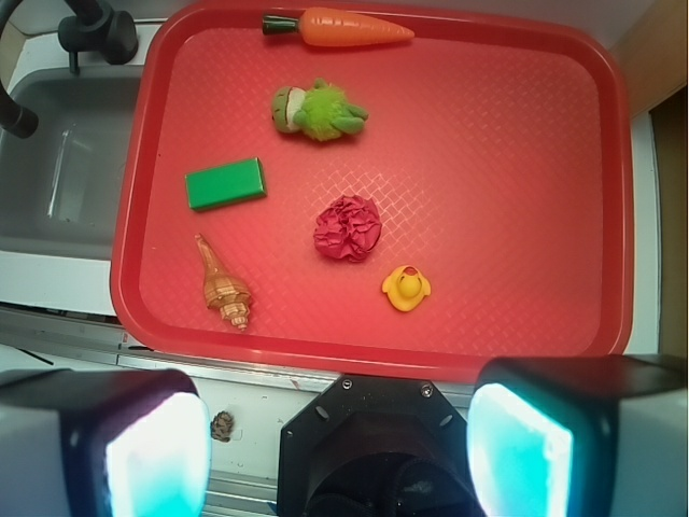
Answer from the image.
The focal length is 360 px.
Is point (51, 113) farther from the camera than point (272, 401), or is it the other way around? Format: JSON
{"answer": "point (51, 113)"}

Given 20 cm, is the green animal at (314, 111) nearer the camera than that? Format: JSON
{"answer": false}

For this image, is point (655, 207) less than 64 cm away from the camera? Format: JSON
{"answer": true}

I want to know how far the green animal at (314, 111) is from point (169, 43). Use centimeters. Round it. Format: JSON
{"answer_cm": 16}

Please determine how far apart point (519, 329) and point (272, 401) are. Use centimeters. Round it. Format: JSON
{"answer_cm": 21}

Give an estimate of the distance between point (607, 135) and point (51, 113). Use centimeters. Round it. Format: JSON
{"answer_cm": 53}

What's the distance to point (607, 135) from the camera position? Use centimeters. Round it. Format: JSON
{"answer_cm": 29}

